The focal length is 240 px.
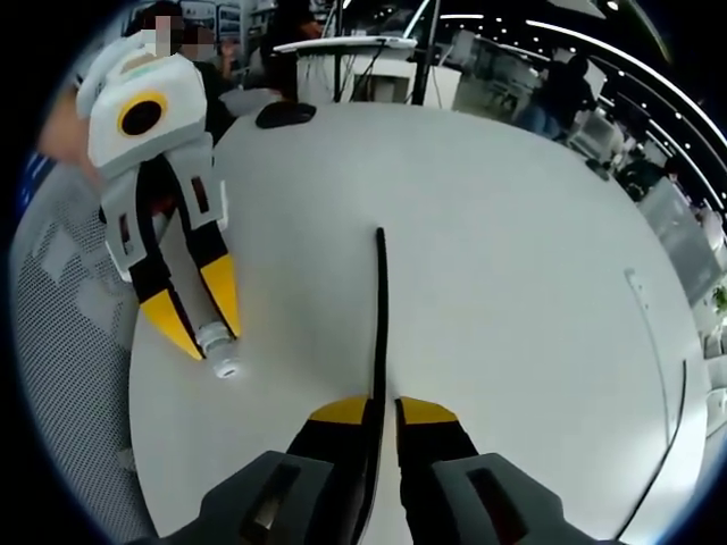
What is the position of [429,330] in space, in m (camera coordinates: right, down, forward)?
(0.035, 0.030, 0.146)

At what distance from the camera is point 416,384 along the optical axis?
0.128 meters

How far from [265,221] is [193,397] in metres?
0.148

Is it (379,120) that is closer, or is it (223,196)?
(223,196)

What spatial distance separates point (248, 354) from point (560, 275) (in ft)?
0.887

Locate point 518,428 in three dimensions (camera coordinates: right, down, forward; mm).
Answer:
(92, 93, 112)

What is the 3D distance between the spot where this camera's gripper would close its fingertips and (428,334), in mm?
46

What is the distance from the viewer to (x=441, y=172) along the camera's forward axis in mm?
249

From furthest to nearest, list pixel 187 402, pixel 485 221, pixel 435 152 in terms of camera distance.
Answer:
pixel 435 152, pixel 485 221, pixel 187 402

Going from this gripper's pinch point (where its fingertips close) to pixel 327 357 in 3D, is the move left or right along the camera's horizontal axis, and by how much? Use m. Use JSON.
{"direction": "left", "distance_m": 0.031}

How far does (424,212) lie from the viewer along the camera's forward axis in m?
0.205

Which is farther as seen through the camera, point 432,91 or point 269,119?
point 432,91

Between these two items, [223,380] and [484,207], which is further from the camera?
[484,207]

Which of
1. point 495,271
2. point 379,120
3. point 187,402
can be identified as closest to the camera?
point 187,402

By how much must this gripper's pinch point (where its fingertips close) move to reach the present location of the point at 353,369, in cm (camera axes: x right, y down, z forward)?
(-1.6, -1.3, 0.4)

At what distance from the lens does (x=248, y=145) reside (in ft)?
0.864

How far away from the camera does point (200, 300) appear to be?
14.1 cm

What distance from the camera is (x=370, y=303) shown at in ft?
0.503

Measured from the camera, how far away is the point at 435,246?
0.603ft

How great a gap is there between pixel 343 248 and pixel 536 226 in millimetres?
211

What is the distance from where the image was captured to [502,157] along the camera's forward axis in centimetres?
30.7

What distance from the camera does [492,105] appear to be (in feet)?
9.740

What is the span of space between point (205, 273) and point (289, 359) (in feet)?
0.230

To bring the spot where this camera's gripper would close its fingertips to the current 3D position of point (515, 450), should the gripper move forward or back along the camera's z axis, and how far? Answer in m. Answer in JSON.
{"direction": "back", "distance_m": 0.021}

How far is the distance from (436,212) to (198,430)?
0.820 ft

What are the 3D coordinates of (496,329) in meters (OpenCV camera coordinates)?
(0.085, 0.033, 0.150)

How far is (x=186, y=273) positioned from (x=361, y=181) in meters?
0.182
